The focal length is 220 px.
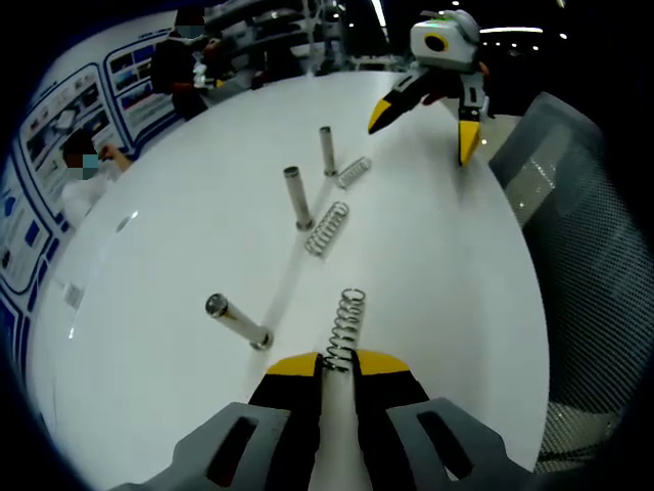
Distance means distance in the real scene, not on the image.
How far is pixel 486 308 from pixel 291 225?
177 mm

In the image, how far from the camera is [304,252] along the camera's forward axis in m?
0.174

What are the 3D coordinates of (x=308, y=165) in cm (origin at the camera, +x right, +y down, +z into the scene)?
(-3.0, -11.0, 26.3)

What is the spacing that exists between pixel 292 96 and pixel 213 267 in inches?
28.30

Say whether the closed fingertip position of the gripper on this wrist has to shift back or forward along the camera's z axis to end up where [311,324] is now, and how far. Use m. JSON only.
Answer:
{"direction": "forward", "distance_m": 0.020}

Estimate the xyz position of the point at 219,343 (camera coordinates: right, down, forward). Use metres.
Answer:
(-0.080, 0.066, 0.131)

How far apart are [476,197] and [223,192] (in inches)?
12.02

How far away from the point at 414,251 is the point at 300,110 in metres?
0.473

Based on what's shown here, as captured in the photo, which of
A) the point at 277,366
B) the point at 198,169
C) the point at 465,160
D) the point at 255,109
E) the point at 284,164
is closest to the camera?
the point at 277,366

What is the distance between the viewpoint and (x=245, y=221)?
0.680 feet

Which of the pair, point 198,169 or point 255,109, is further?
point 255,109

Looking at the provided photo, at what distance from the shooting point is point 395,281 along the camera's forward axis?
0.485 feet

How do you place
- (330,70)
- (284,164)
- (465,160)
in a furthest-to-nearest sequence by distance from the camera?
(330,70) → (284,164) → (465,160)

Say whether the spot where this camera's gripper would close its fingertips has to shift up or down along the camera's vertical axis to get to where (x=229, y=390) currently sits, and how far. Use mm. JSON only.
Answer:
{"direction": "down", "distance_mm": 33}

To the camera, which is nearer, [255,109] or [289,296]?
[289,296]

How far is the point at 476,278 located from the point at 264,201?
217 millimetres

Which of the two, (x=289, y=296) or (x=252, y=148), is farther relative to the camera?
(x=252, y=148)

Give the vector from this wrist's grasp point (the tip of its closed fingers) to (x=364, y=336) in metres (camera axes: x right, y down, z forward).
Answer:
(0.017, -0.005, 0.012)

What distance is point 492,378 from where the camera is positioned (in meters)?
0.092

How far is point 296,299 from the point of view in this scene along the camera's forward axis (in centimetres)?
14.9

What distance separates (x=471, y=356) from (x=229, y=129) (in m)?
0.632

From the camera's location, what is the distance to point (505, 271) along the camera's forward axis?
5.42 inches

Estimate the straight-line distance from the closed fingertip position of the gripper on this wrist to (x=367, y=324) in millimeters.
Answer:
28

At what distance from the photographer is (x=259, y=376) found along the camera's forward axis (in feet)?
0.380

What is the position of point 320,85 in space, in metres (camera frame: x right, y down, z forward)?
(-0.047, -0.715, 0.741)

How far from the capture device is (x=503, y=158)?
0.706 ft

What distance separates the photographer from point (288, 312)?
0.143 metres
